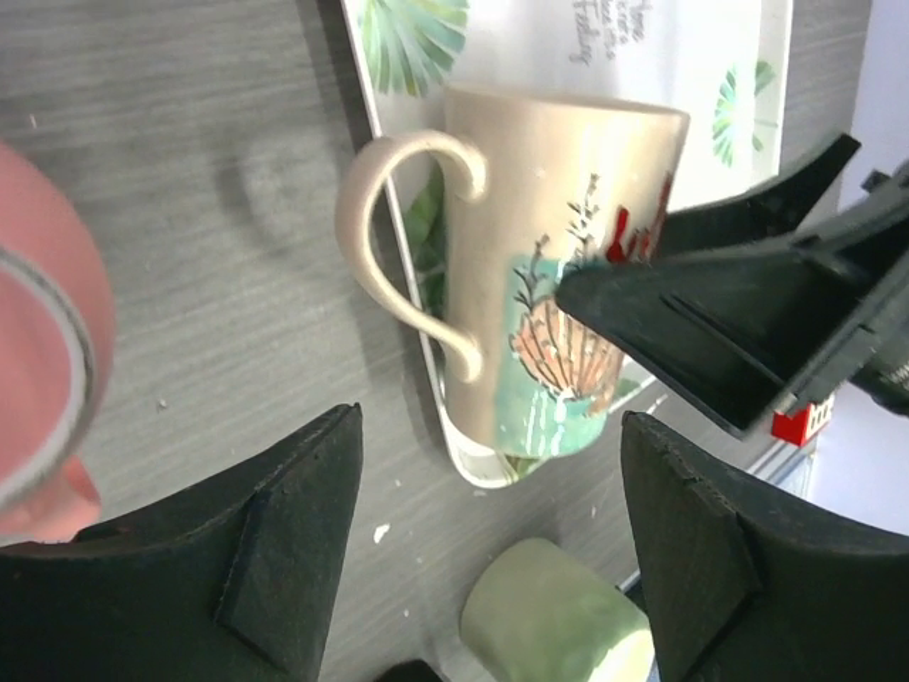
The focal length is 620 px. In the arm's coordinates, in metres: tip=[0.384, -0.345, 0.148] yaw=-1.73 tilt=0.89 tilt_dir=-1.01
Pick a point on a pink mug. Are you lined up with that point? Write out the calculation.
Pink mug: at (4, 287)
Where the gripper would land if lowered vertically: (272, 312)
Gap right in the image ≈ -0.084 m
Gap up in the image ≈ 0.043 m
Image right, in the arm's axes = (cos(yaw), sin(yaw)) = (cos(-1.73), sin(-1.73)) = (-0.159, -0.987)
Image up, in the arm's axes = (-sin(yaw), cos(yaw)) = (0.987, -0.159)
Move = gap right × image right + gap up × image up = -0.084 × (-0.159, -0.987) + 0.043 × (0.987, -0.159) = (0.056, 0.076) m
Target = tip + move = (0.384, -0.345) + (0.056, 0.076) = (0.440, -0.269) m
Distance to move = √(0.056² + 0.076²) = 0.094 m
Lined up (within 0.02 m)? 0.094 ≥ 0.02, so no
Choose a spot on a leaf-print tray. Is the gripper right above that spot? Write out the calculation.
Leaf-print tray: at (689, 56)
Where the gripper would land if lowered vertically: (272, 312)
Gap right in the image ≈ 0.249 m
Gap up in the image ≈ 0.106 m
Image right, in the arm's axes = (cos(yaw), sin(yaw)) = (cos(-1.73), sin(-1.73)) = (-0.159, -0.987)
Image up, in the arm's axes = (-sin(yaw), cos(yaw)) = (0.987, -0.159)
Move = gap right × image right + gap up × image up = 0.249 × (-0.159, -0.987) + 0.106 × (0.987, -0.159) = (0.065, -0.263) m
Target = tip + move = (0.384, -0.345) + (0.065, -0.263) = (0.449, -0.608) m
Distance to move = √(0.065² + (-0.263)²) = 0.271 m
Lined up (within 0.02 m)? 0.271 ≥ 0.02, so no
